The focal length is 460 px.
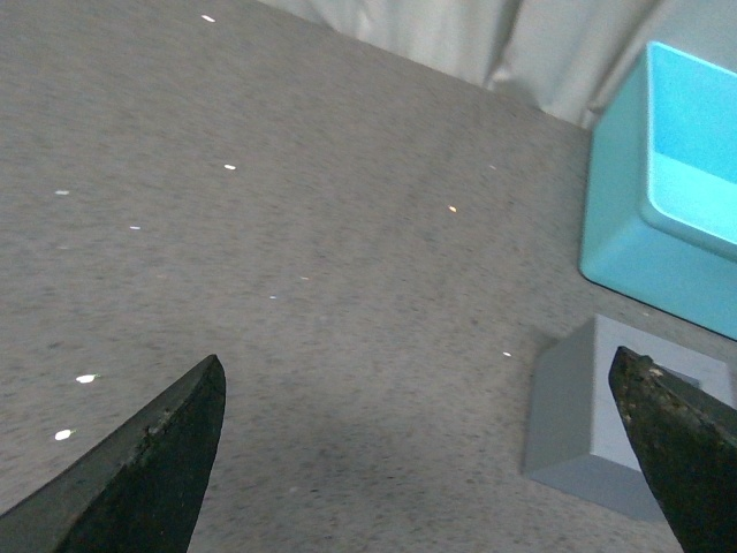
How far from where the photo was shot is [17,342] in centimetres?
28.9

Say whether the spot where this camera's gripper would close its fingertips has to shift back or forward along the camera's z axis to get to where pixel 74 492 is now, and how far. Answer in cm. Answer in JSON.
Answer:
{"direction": "back", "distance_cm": 3.9}

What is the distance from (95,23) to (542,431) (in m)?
0.553

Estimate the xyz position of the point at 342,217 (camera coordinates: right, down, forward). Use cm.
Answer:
(-2.1, -5.6, 39.2)

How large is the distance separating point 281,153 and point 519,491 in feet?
1.089

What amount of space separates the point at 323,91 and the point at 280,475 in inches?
14.54

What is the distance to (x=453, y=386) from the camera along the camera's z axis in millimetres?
332

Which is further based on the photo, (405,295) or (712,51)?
(712,51)

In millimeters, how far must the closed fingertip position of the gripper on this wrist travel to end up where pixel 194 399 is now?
46

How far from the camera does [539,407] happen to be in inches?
12.54

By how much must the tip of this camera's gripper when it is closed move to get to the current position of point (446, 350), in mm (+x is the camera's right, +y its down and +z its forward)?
(49, 32, 243)

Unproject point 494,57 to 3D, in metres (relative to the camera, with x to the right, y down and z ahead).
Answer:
(0.138, -0.246, 0.497)

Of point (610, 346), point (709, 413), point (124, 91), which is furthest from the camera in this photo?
point (124, 91)

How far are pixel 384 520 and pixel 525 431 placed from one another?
0.392 ft

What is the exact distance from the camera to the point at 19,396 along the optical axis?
27.3 centimetres

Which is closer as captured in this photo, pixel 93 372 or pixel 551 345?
pixel 93 372

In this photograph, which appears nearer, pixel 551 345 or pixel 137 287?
pixel 137 287

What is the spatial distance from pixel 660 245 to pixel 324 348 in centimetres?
26.0

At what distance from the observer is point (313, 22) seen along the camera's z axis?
533 millimetres

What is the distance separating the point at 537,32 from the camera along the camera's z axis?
44.7 cm

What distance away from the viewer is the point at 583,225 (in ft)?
1.462

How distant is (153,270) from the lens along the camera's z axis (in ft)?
1.092

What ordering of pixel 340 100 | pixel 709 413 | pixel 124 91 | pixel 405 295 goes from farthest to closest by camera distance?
1. pixel 340 100
2. pixel 124 91
3. pixel 405 295
4. pixel 709 413

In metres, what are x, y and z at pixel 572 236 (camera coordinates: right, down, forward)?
(0.195, -0.044, 0.434)

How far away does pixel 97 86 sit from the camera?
1.362ft

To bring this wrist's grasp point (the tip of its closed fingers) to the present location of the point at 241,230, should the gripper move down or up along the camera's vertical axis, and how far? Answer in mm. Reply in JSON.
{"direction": "up", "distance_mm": 60}

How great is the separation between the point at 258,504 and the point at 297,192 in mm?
244
